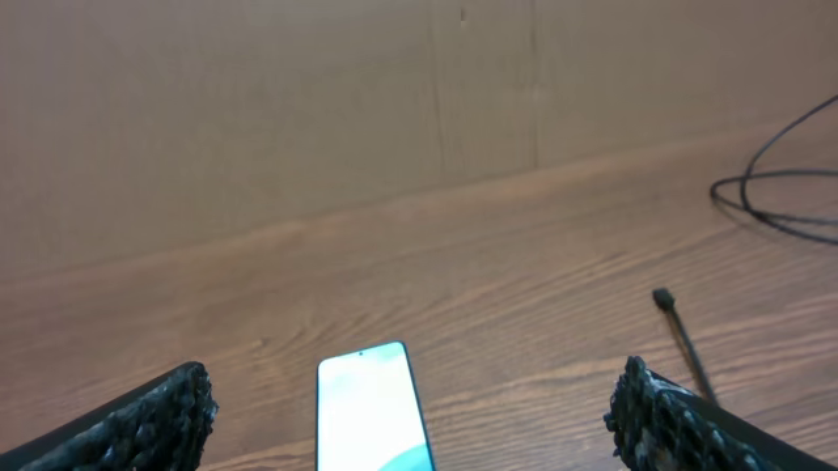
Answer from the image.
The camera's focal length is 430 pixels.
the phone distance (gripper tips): 22.4 cm
